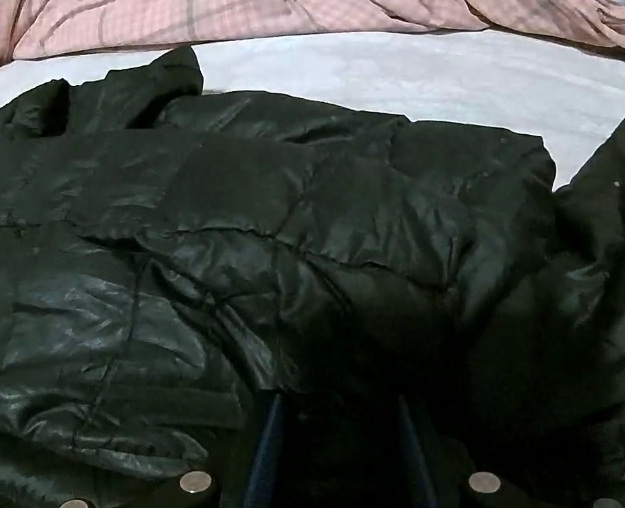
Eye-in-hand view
Guess how far the spot at (449, 263) is from the lens. The spot at (449, 263) is at a depth of 12.7 cm.
Who's closer to the camera, the spot at (467, 365) or the spot at (555, 427)? Looking at the spot at (467, 365) and the spot at (555, 427), what sits nearer the lens is the spot at (555, 427).
Measure how far the spot at (206, 249) and the spot at (199, 309) are from each other. The distance separating the spot at (206, 249) and the spot at (199, 309) is roughly 2.0 cm.
So how far away from us is the spot at (206, 249) in this picture? Relative to the camera, the spot at (206, 249) sits at a depth of 13.2 cm.
What distance is the spot at (199, 309) from the camera at? The depth of the spot at (199, 309) is 12.3 cm.
Find the distance between the spot at (61, 409) and the camera. The spot at (61, 409) sits 10.7 cm from the camera.
i need the depth for the spot at (538, 210) The camera is separated from the spot at (538, 210) by 13.9 cm.
I'd like to know the distance between the spot at (449, 263) and the spot at (555, 427). The estimated distance from the spot at (555, 427) to the spot at (449, 263) is 6.0 cm.
